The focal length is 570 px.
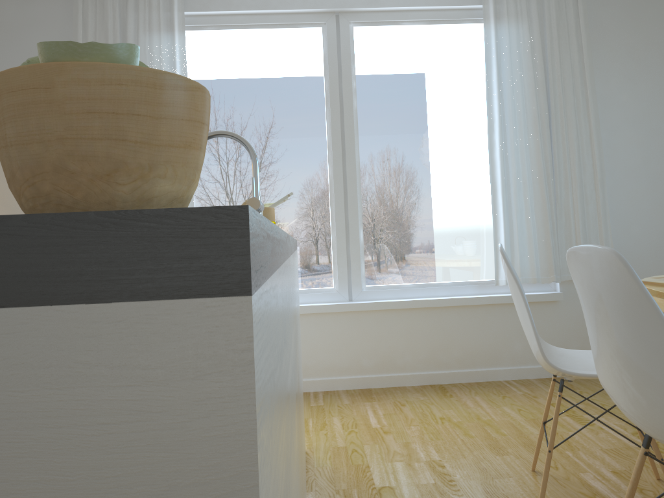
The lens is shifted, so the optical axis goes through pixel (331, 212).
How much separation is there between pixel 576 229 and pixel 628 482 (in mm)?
1852

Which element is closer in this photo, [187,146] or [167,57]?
[187,146]

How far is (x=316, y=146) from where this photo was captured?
3804mm

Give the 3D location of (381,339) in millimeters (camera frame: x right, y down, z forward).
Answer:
(317, 809, 3664)

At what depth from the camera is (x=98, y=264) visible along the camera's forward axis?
248 mm

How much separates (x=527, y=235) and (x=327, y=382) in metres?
1.57

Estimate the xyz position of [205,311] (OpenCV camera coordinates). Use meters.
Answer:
(-0.05, 0.04, 0.25)

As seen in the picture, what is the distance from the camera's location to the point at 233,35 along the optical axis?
12.5ft

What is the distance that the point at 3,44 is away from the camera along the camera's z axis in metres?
3.64

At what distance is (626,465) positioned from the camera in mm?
2272

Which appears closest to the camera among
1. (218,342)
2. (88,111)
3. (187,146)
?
(218,342)

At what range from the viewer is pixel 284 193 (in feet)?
12.4

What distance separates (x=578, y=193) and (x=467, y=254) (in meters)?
0.80

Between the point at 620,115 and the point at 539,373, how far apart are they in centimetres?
179

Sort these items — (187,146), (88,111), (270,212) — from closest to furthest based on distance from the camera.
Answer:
(88,111)
(187,146)
(270,212)

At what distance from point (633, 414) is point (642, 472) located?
3.69ft

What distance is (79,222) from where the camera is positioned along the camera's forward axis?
0.25 meters

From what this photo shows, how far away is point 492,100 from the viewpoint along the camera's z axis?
3754 millimetres

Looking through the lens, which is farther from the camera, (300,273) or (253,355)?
(300,273)

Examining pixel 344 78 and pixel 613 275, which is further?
pixel 344 78

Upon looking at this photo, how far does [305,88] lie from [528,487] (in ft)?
8.75

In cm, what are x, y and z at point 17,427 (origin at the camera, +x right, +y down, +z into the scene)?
(-13, 9, 24)

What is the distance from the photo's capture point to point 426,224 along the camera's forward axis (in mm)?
3813
